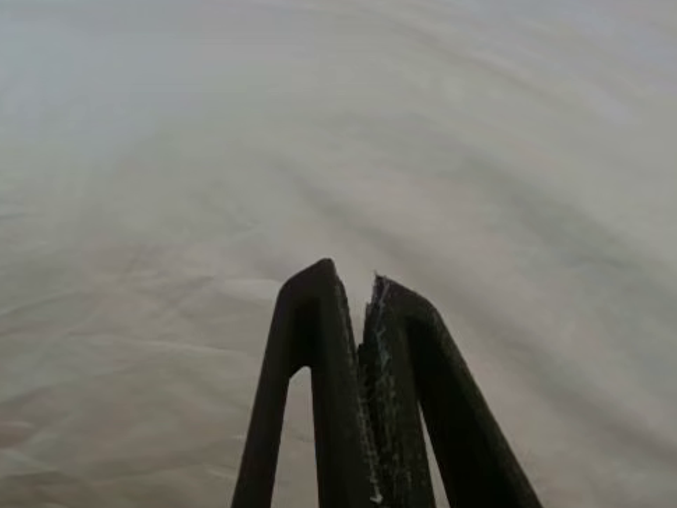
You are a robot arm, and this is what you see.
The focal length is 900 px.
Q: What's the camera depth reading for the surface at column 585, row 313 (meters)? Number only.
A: 0.385
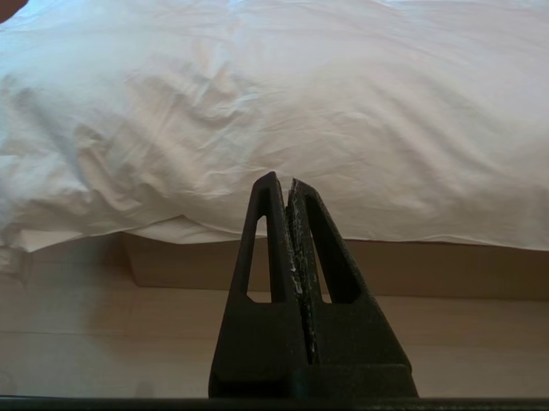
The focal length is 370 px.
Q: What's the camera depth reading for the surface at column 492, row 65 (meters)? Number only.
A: 0.541
